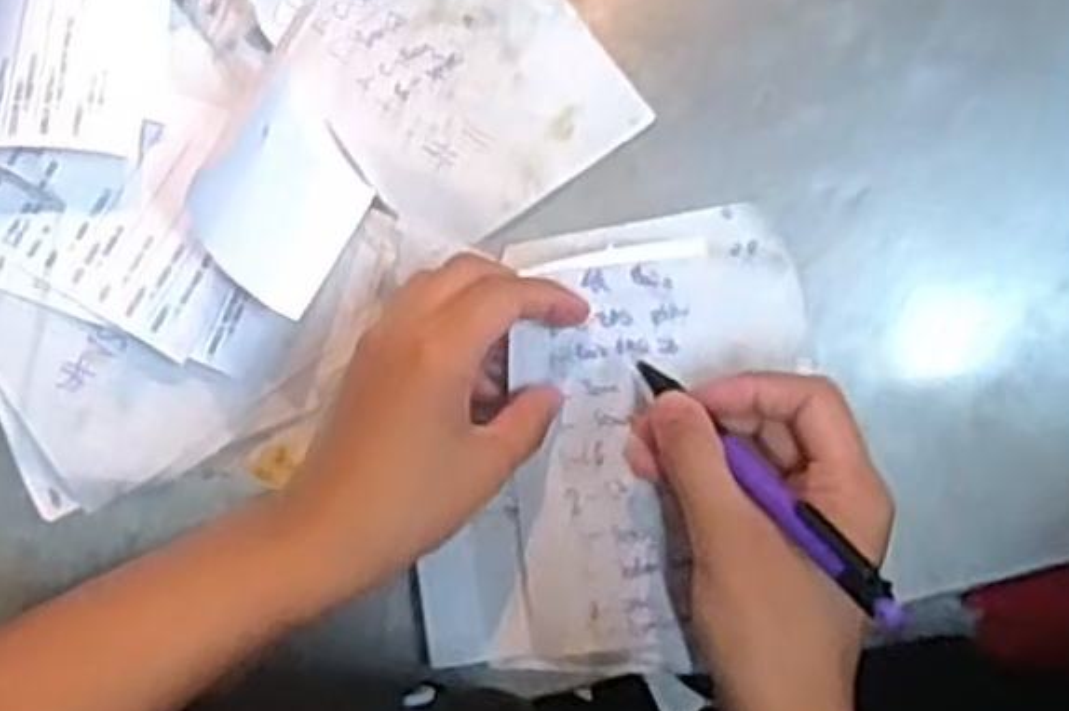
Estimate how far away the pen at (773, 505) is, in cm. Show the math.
Opposite edges: (638, 363), (895, 617)
True span across the line of sight ≈ 11.8 cm
Span in the image = √((895 − 638)² + (617 − 363)²) = 361 px
Focal length ≈ 1290 px
Depth = focal length × true span / span in the image = 1290 × 11.8 / 361 = 42.2 cm
